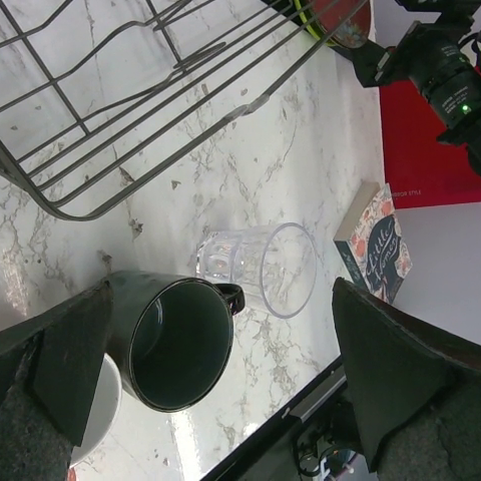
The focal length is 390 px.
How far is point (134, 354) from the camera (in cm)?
32.8
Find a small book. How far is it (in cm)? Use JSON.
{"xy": [370, 243], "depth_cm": 59.9}
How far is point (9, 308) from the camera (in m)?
0.266
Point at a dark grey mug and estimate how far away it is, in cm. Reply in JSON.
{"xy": [171, 340], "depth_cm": 33.3}
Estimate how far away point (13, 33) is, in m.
0.259
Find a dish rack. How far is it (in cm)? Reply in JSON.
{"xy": [40, 165], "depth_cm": 26.0}
